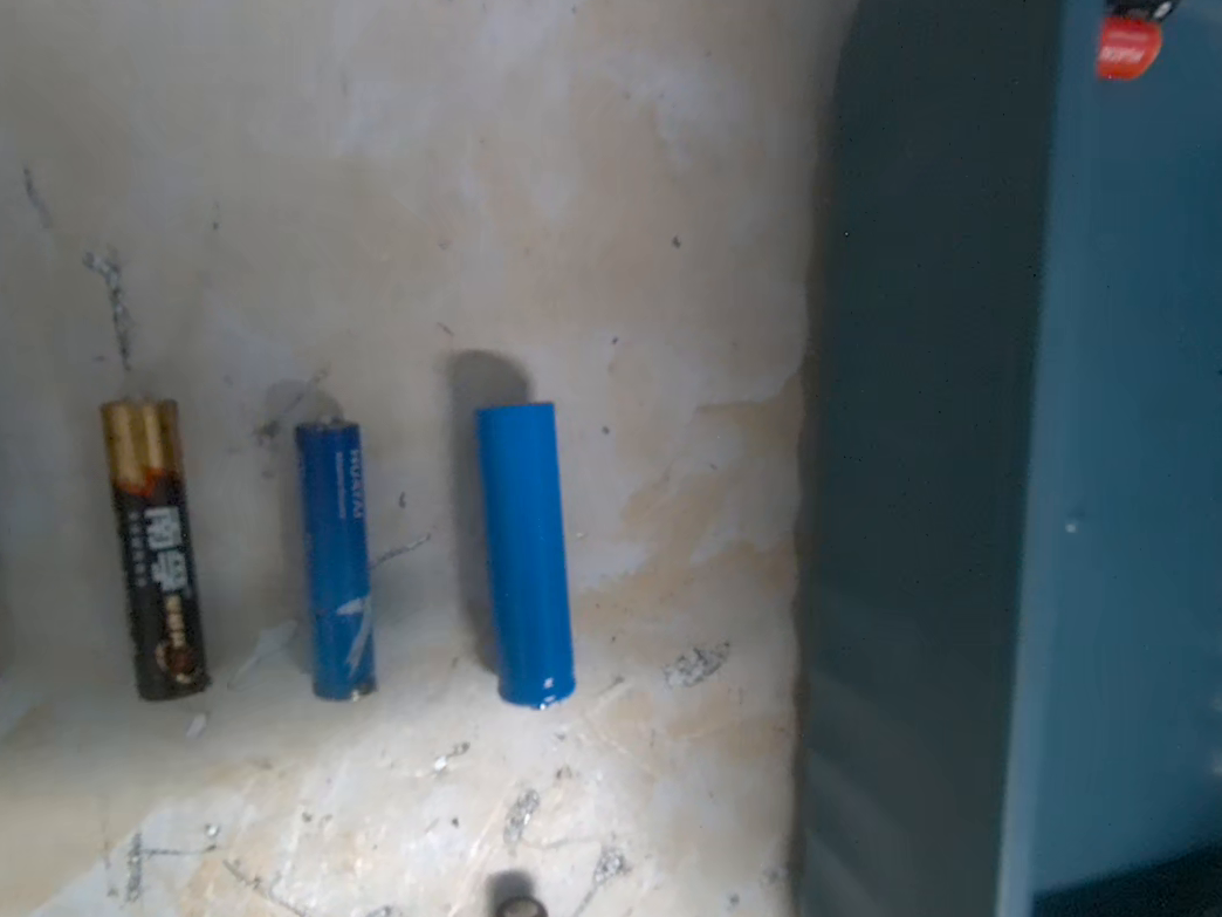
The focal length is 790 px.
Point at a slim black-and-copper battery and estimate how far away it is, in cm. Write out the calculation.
Position in the image: (136, 423)
Edge pixels: (137, 400), (173, 698)
Apparent size = √((173 - 137)² + (698 - 400)²) = 300 px
True size ≈ 4.2 cm
Distance from the camera = focal length · true size / apparent size = 790 · 4.2 / 300 = 11.1 cm
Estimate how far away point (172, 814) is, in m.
0.13
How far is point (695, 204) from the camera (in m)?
0.14
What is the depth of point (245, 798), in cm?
13.5
